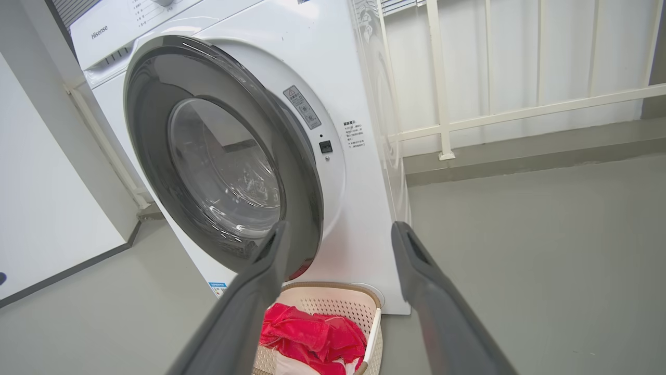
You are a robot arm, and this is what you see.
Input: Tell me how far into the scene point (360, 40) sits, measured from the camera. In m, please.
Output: 0.400m
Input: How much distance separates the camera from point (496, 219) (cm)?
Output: 83.3cm
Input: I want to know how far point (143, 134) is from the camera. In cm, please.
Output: 53.2cm
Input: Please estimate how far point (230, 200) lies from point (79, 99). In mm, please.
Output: 1836mm
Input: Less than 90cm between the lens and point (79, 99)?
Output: No
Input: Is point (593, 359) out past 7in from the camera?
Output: Yes
